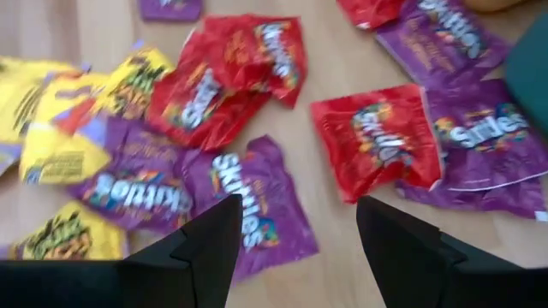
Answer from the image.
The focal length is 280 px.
With respect to the red packet seen at (373, 128), does the shiny yellow candy packet seen at (77, 236) appear down or up in the frame? Down
is the purple candy packet seen at (493, 149) on the left of the claw? Answer yes or no. No
Would the shiny yellow candy packet seen at (77, 236) need to travel left to come in line with the gripper, which stays still? Answer yes or no. No
